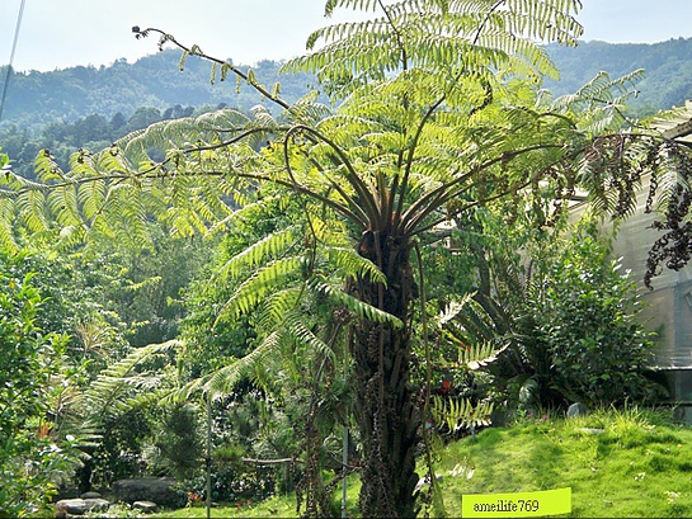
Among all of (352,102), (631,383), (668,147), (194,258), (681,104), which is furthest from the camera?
(194,258)

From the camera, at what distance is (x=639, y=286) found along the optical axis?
5963mm

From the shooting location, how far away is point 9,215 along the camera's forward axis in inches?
113

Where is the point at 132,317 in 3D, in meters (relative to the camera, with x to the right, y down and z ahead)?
(-5.45, 1.49, 19.68)

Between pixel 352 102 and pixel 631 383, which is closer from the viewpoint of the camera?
pixel 352 102

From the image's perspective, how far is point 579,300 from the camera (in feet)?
17.7

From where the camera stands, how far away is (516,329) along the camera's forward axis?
6021 millimetres

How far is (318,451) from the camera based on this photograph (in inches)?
106

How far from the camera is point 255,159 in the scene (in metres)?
2.98

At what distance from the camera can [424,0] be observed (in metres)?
2.80

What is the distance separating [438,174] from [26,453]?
8.05ft

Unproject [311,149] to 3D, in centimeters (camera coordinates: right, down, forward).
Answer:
(-12, -39, 272)

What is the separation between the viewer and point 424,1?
9.18 ft

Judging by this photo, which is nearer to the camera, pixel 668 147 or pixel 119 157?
pixel 668 147

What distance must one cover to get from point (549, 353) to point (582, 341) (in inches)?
27.7

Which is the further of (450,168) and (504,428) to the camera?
(504,428)

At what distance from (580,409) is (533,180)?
2997 millimetres

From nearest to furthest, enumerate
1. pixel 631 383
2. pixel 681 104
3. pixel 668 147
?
pixel 668 147 → pixel 631 383 → pixel 681 104

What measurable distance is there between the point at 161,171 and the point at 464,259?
4.26 metres

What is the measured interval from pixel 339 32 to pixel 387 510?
1686 millimetres

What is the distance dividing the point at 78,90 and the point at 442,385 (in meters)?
36.4

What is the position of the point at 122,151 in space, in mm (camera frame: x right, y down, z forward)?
(-882, -426, 3044)

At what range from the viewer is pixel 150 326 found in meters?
19.5
